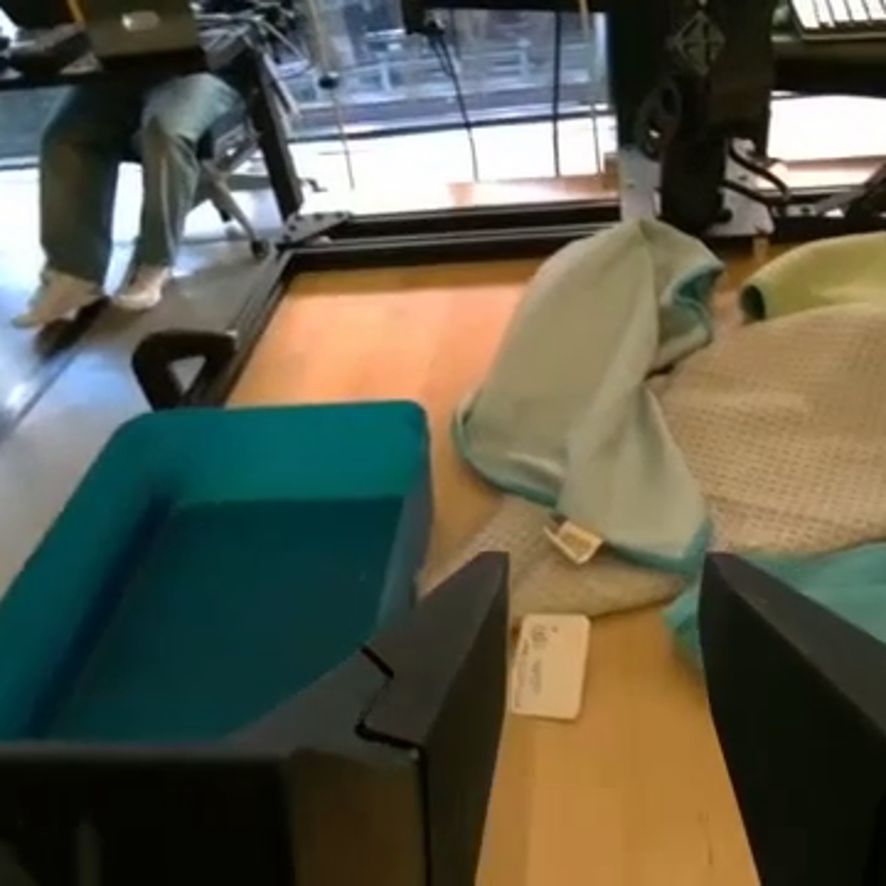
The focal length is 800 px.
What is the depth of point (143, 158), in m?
2.18
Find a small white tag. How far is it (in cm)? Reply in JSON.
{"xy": [550, 665], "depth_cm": 39.3}
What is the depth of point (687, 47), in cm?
59.5
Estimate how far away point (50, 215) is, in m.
2.33
